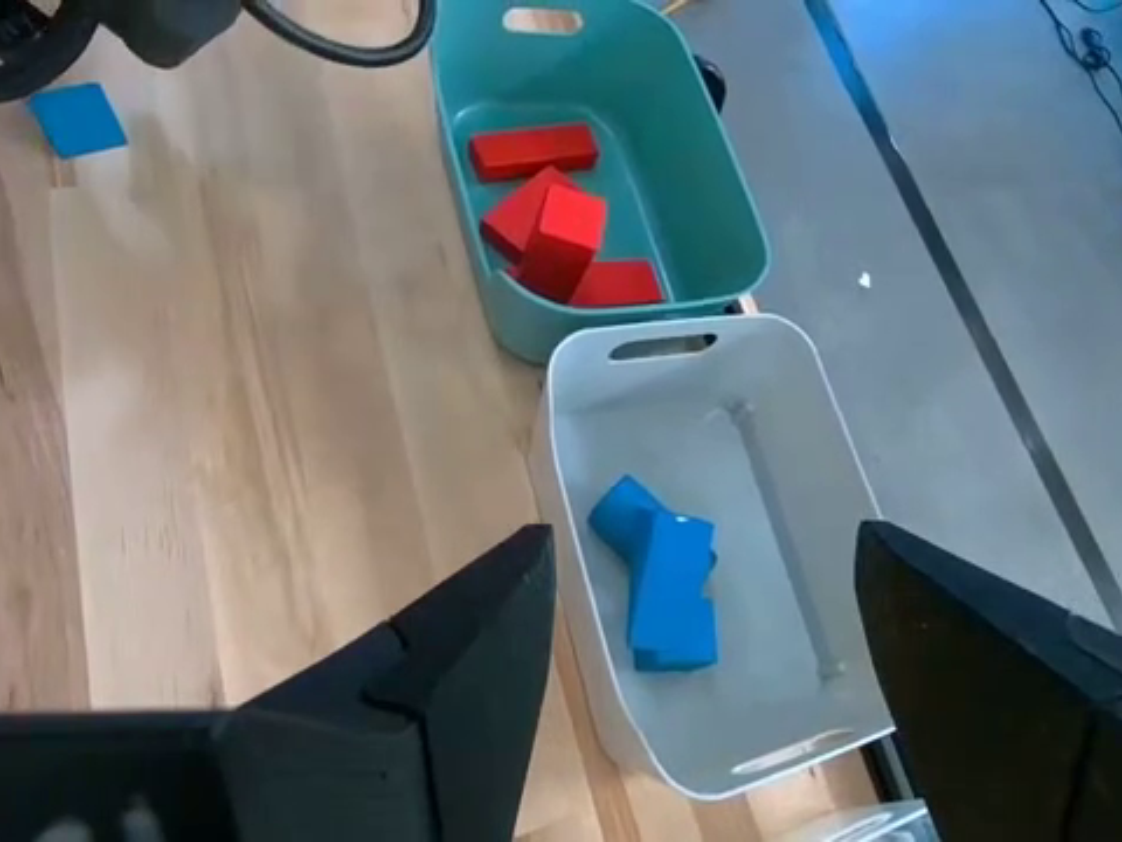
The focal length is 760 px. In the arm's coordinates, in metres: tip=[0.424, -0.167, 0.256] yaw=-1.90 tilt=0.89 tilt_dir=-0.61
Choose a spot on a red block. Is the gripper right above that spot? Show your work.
Red block: pixel (517, 153)
Going straight down, the gripper lands at: (465, 730)
Gap right in the image ≈ -0.010 m (measured parallel to the ground, though from here the point appears right of the landing spot)
Gap up in the image ≈ 0.317 m
Image right, in the arm's axes = (cos(yaw), sin(yaw)) = (cos(-1.90), sin(-1.90)) = (-0.323, -0.946)
Image up, in the arm's axes = (-sin(yaw), cos(yaw)) = (0.946, -0.323)
Move = gap right × image right + gap up × image up = -0.010 × (-0.323, -0.946) + 0.317 × (0.946, -0.323) = (0.303, -0.093) m
Target = tip + move = (0.424, -0.167) + (0.303, -0.093) = (0.727, -0.260) m
Length of the move = √(0.303² + (-0.093)²) = 0.317 m
Lined up (within 0.02 m)? 0.317 ≥ 0.02, so no
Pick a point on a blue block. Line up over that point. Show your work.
Blue block: pixel (75, 118)
Going straight down, the gripper lands at: (465, 730)
Gap right in the image ≈ -0.223 m
Gap up in the image ≈ 0.266 m
Image right, in the arm's axes = (cos(yaw), sin(yaw)) = (cos(-1.90), sin(-1.90)) = (-0.323, -0.946)
Image up, in the arm's axes = (-sin(yaw), cos(yaw)) = (0.946, -0.323)
Move = gap right × image right + gap up × image up = -0.223 × (-0.323, -0.946) + 0.266 × (0.946, -0.323) = (0.324, 0.125) m
Target = tip + move = (0.424, -0.167) + (0.324, 0.125) = (0.748, -0.042) m
Length of the move = √(0.324² + 0.125²) = 0.347 m
Already lined up (within 0.02 m)? 0.347 ≥ 0.02, so no
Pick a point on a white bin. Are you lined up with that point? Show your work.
White bin: pixel (709, 419)
Going straight down, the gripper lands at: (465, 730)
Gap right in the image ≈ 0.119 m
Gap up in the image ≈ 0.173 m
Image right, in the arm's axes = (cos(yaw), sin(yaw)) = (cos(-1.90), sin(-1.90)) = (-0.323, -0.946)
Image up, in the arm's axes = (-sin(yaw), cos(yaw)) = (0.946, -0.323)
Move = gap right × image right + gap up × image up = 0.119 × (-0.323, -0.946) + 0.173 × (0.946, -0.323) = (0.125, -0.168) m
Target = tip + move = (0.424, -0.167) + (0.125, -0.168) = (0.549, -0.335) m
Length of the move = √(0.125² + (-0.168)²) = 0.209 m
Lined up (within 0.02 m)? 0.209 ≥ 0.02, so no
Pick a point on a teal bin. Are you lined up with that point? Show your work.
Teal bin: pixel (611, 78)
Going straight down, the gripper lands at: (465, 730)
Gap right in the image ≈ 0.039 m
Gap up in the image ≈ 0.372 m
Image right, in the arm's axes = (cos(yaw), sin(yaw)) = (cos(-1.90), sin(-1.90)) = (-0.323, -0.946)
Image up, in the arm's axes = (-sin(yaw), cos(yaw)) = (0.946, -0.323)
Move = gap right × image right + gap up × image up = 0.039 × (-0.323, -0.946) + 0.372 × (0.946, -0.323) = (0.339, -0.157) m
Target = tip + move = (0.424, -0.167) + (0.339, -0.157) = (0.763, -0.324) m
Length of the move = √(0.339² + (-0.157)²) = 0.374 m
Lined up (within 0.02 m)? 0.374 ≥ 0.02, so no
